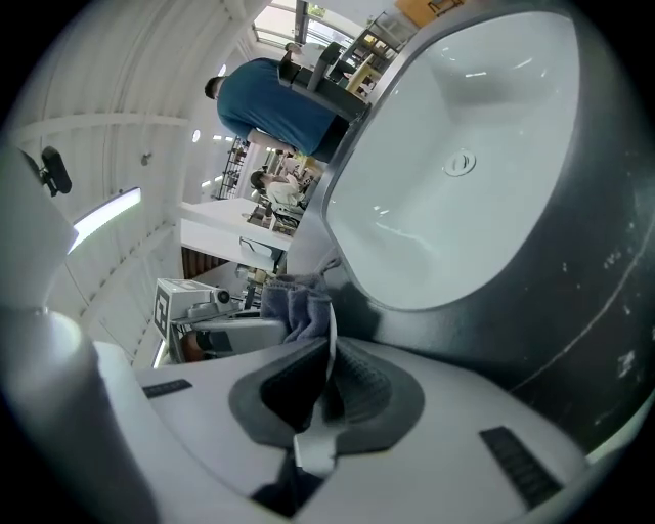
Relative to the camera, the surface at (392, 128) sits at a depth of 0.223 m.
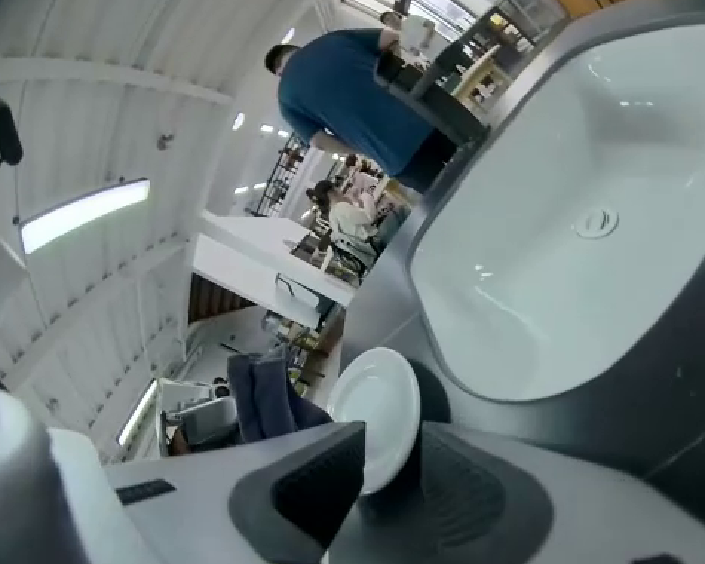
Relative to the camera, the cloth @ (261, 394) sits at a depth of 0.149 m.
